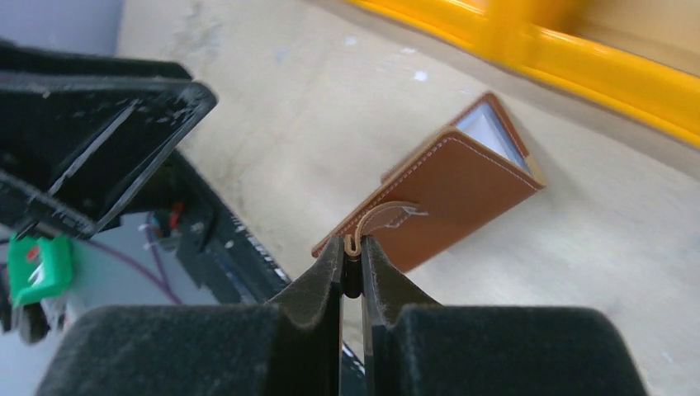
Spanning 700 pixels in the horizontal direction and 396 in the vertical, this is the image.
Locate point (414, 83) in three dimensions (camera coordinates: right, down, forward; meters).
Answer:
(0.042, -0.088, 0.261)

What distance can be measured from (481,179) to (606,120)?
97mm

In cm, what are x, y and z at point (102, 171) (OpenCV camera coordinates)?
(-11.0, -1.4, 15.4)

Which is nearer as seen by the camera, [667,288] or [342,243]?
[342,243]

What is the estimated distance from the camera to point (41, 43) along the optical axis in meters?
0.514

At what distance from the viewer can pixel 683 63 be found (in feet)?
0.561

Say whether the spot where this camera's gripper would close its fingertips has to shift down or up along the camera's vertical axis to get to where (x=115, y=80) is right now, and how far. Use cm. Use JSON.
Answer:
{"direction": "up", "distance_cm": 6.6}

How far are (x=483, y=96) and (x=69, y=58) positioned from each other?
23.4 cm

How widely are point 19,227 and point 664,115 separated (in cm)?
27.9

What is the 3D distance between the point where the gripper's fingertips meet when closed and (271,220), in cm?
23.8

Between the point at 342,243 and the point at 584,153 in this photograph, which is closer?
the point at 342,243

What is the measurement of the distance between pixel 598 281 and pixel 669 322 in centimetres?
3.7

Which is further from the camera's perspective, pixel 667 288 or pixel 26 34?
pixel 26 34

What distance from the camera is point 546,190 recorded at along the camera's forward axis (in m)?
0.218

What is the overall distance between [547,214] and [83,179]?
9.59 inches

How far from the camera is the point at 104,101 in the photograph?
5.70 inches

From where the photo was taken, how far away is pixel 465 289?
10.09 inches

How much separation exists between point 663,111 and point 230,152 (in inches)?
14.51

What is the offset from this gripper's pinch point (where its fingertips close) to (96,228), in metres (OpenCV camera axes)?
(-0.110, -0.005, 0.002)

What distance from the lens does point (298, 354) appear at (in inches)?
1.72

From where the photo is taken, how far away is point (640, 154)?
0.189 metres

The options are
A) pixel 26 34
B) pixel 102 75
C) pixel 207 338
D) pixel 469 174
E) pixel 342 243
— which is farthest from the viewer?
pixel 26 34

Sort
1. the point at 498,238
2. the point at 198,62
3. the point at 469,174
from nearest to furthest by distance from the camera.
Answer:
the point at 469,174, the point at 498,238, the point at 198,62

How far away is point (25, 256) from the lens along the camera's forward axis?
30.54 inches

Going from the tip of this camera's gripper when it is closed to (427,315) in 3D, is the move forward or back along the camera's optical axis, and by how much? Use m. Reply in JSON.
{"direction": "back", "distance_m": 0.117}

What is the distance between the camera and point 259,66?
1.165 feet

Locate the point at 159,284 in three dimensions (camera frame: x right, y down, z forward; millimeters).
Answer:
(-290, 118, 524)
